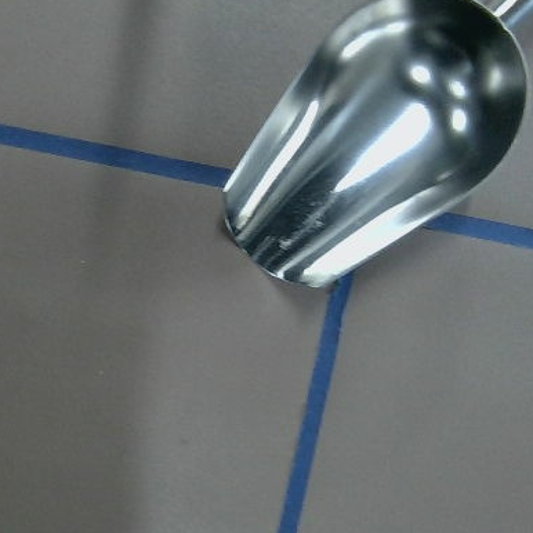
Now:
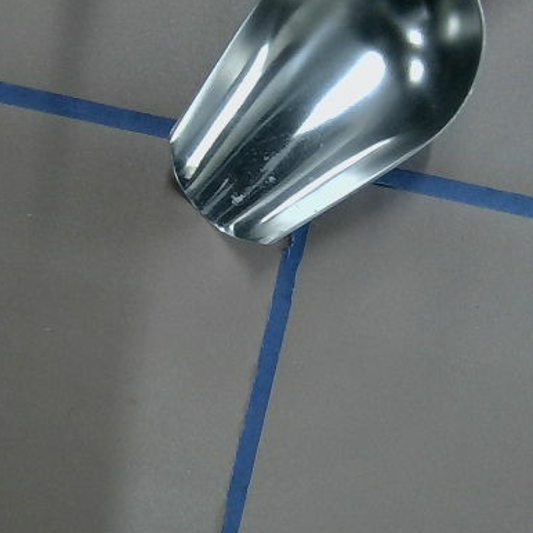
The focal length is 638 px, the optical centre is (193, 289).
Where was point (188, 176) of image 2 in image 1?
[240, 224]
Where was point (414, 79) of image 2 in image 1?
[458, 129]
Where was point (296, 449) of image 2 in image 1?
[345, 486]
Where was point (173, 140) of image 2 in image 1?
[226, 189]
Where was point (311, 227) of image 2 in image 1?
[358, 269]
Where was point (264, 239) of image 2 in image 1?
[314, 282]
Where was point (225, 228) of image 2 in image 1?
[275, 272]
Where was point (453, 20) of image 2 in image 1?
[496, 73]
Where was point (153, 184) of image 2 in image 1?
[204, 231]
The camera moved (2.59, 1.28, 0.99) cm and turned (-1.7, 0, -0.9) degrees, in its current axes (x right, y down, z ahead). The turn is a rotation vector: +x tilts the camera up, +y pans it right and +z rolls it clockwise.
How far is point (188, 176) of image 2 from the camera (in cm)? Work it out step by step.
In image 1: (240, 224)
Lens distortion: small
Corrected for the turn = (240, 224) rotated by (1.7, 0, 0.9) degrees = (241, 206)
Disparity in x = 241 - 188 = 53 px
Pixels from centre = 241 - 193 = 48 px
Depth = (focal length * move right - pixels from centre * move ahead) / disparity = (638 * 2.59 - 48 * 0.99) / 53 = (1652.42 - 47.52) / 53 = 1604.9 / 53 = 30.3 cm
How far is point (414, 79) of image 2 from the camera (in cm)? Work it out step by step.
In image 1: (458, 129)
Lens distortion: small
Corrected for the turn = (458, 129) rotated by (1.7, 0, 0.9) degrees = (463, 113)
Disparity in x = 463 - 414 = 49 px
Pixels from centre = 463 - 193 = 270 px
Depth = (focal length * move right - pixels from centre * move ahead) / disparity = (638 * 2.59 - 270 * 0.99) / 49 = (1652.42 - 267.3) / 49 = 1385.12 / 49 = 28.3 cm
